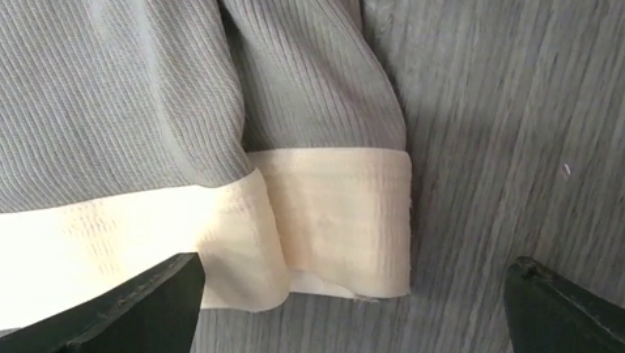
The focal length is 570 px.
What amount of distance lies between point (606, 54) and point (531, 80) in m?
0.017

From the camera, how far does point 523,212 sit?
0.141 meters

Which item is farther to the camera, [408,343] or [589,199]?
[408,343]

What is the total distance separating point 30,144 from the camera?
0.512ft

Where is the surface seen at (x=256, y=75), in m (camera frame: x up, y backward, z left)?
(0.026, -0.147, 0.014)

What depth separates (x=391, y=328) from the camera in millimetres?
161

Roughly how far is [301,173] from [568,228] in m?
0.069

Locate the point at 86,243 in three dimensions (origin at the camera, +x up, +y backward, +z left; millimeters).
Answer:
(-19, -160, 62)

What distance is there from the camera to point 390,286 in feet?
0.470

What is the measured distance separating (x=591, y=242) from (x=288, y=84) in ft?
0.283

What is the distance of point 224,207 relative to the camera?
0.146 m

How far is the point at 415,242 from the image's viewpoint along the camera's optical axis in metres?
0.152

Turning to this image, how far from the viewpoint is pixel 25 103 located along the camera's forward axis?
15.4 cm

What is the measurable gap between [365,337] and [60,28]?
117 mm

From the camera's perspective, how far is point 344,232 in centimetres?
14.1

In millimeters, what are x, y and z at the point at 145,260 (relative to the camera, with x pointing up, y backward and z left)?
(-23, -159, 46)

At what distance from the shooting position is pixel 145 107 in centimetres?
15.2

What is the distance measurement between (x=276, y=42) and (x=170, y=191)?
0.049 metres

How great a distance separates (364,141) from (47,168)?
0.086 meters

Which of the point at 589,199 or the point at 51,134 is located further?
the point at 51,134
